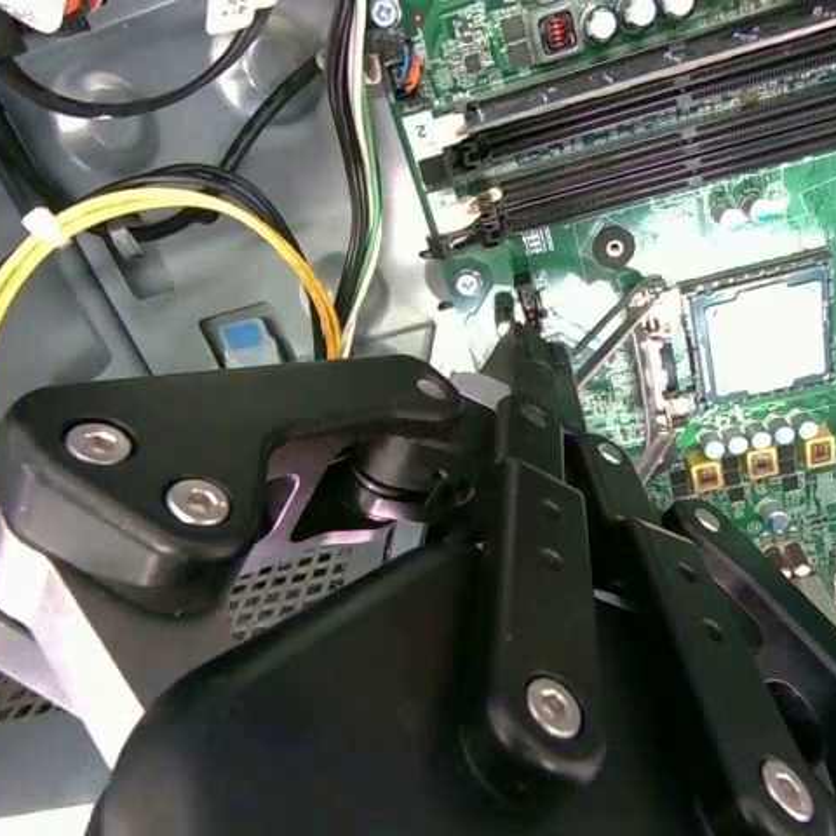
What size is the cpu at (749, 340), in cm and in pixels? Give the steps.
Real span: about 3.8 cm
Edges: (699, 354), (828, 319)
Span in the image = sqrt((828 - 699)^2 + (354 - 319)^2) = 134 px
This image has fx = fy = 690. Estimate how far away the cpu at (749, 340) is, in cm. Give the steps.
Depth = focal length * real span / span in the image = 690 * 3.8 / 134 = 19.6 cm
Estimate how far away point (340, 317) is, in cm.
19.5
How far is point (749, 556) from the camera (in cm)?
11.4
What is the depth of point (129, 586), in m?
0.069
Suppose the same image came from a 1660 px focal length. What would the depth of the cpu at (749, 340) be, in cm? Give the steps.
Depth = focal length * real span / span in the image = 1660 * 3.8 / 134 = 47.1 cm
